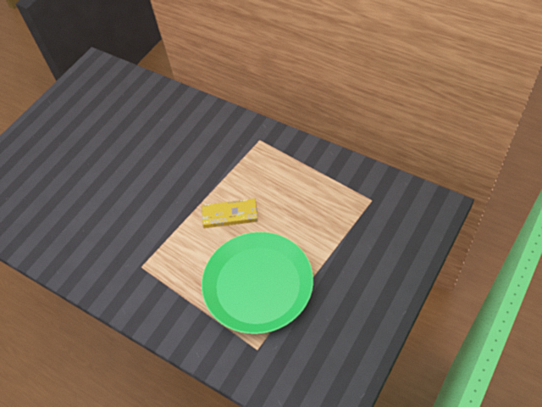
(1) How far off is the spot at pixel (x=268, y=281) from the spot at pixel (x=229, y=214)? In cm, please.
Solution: 16.5
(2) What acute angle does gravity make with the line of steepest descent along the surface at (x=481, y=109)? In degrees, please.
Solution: 0
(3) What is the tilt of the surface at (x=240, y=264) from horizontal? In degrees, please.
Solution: 0
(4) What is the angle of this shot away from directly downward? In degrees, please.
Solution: 34
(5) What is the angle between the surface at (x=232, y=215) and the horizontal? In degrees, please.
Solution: 0
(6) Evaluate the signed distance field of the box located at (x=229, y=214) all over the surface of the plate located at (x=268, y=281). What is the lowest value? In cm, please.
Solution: 3.6
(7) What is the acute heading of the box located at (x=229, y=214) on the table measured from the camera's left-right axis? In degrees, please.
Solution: 5
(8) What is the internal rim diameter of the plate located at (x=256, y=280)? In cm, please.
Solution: 20.1
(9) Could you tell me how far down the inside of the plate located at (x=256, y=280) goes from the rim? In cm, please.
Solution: 1.8
